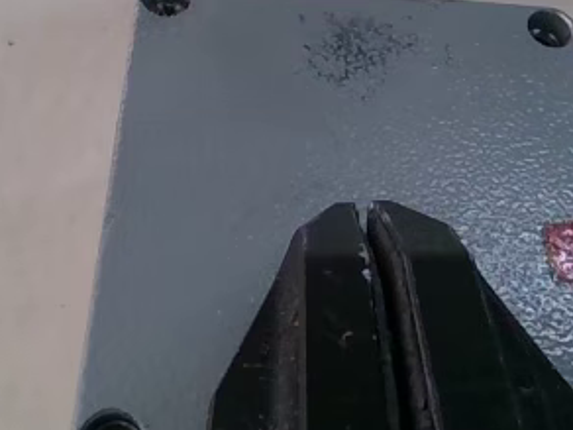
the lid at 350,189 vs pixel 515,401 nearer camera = pixel 515,401
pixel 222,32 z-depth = 118 millimetres
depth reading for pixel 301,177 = 107 millimetres
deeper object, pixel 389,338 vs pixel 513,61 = pixel 513,61
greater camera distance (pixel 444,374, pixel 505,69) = pixel 505,69
